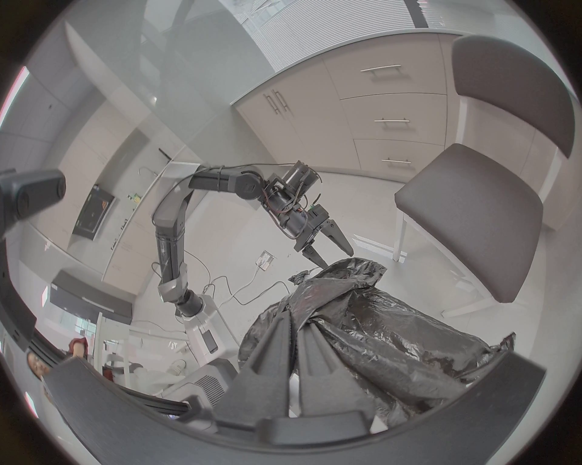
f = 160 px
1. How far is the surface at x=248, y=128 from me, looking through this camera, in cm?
Its depth is about 107.9 centimeters.
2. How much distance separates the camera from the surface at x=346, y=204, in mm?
That's 959 millimeters.
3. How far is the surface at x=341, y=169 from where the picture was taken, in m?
I'd estimate 1.072 meters.
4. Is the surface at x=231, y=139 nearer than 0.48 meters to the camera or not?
nope
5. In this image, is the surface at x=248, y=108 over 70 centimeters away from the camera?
yep
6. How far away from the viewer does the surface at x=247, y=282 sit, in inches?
Roughly 40.7 inches from the viewpoint.
